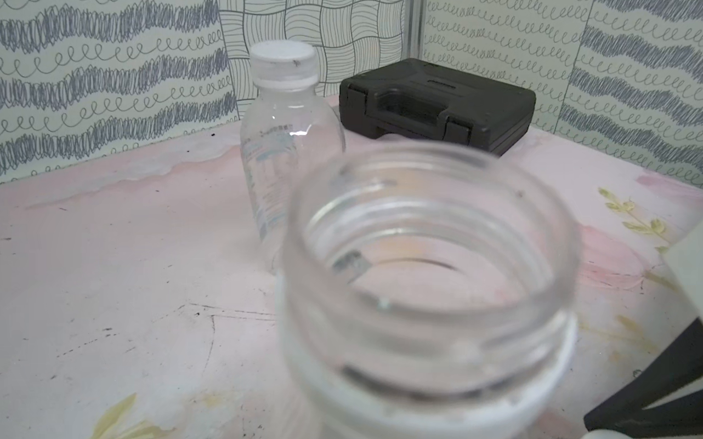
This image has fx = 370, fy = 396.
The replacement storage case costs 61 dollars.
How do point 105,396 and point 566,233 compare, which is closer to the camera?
point 105,396

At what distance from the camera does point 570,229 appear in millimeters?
about 367 mm

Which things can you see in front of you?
I can see an open clear container, a clear bottle with a white cap, a black case, a pink floral surface and patterned panels behind.

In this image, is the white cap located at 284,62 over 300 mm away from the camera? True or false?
false

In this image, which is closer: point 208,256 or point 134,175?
point 208,256

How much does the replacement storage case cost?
61 dollars

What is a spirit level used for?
A spirit level is used to check whether a surface is perfectly horizontal or vertical.

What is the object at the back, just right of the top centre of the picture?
A black plastic carrying case

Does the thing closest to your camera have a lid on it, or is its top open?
Its top is open, with no lid on it.

